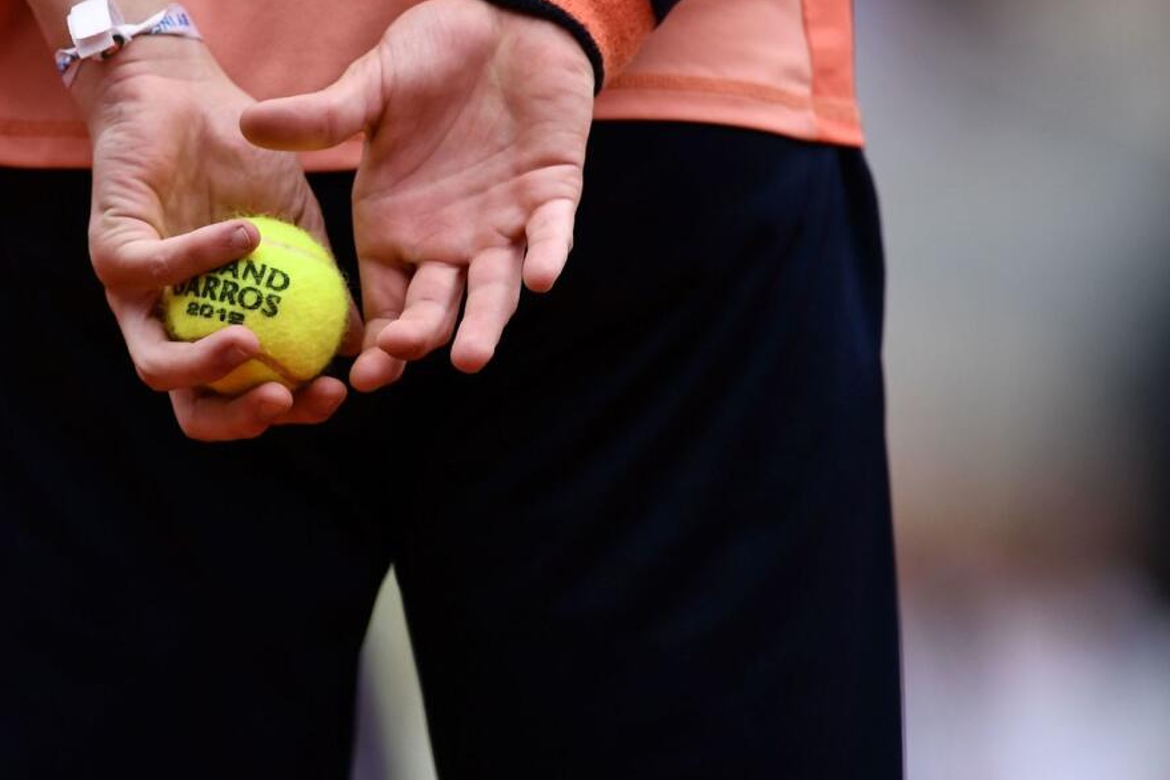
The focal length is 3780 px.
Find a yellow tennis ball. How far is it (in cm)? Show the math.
Position in the image: (268, 307)
Opposite edges: (165, 322), (349, 294)
Size in the image = sqrt((349 - 165)^2 + (322 - 294)^2) = 186 px
Physical size ≈ 5.9 cm
Depth = focal length * physical size / size in the image = 3780 * 5.9 / 186 = 119.9 cm
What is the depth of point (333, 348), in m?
1.204
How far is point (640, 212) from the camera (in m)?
1.227
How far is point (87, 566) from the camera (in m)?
1.241
